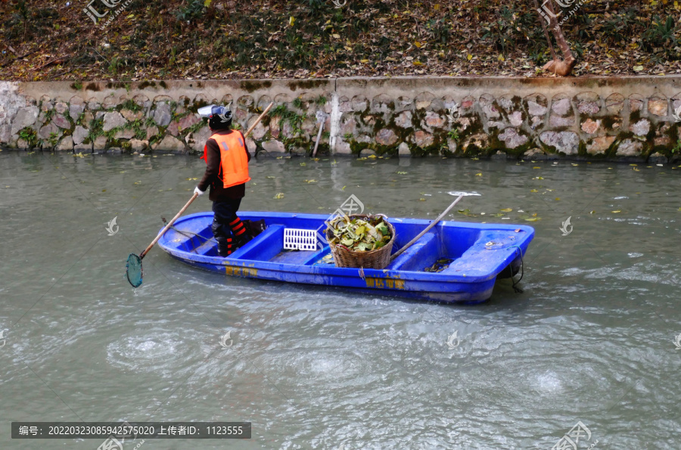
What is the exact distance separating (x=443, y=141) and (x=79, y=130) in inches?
302

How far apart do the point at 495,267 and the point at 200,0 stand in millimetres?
11246

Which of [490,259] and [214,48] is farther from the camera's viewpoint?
[214,48]

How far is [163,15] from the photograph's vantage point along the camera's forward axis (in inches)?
591

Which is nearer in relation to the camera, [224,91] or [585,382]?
[585,382]

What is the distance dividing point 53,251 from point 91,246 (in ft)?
1.36

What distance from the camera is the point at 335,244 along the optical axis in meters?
6.20

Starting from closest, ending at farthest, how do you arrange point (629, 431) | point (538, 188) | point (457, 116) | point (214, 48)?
1. point (629, 431)
2. point (538, 188)
3. point (457, 116)
4. point (214, 48)

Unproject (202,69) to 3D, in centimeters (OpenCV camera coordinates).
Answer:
(-285, -322, 1391)

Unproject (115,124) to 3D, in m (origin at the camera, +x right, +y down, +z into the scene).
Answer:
(-4.66, -2.08, 13.95)

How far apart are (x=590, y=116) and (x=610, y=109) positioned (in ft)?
1.04

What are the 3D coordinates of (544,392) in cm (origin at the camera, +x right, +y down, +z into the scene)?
(139, 114, 459)

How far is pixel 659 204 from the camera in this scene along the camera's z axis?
27.7ft

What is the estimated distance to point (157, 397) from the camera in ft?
15.6

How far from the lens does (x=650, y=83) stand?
34.4 feet

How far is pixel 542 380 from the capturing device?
4.73 m

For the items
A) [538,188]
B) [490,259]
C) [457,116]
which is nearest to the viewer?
[490,259]

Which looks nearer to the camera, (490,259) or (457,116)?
(490,259)

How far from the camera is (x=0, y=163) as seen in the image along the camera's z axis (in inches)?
517

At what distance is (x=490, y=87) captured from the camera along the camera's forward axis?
37.6 feet

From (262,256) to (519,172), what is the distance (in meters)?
5.07

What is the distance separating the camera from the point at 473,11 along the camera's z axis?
13.0 meters

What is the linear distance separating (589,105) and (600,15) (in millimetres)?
2324
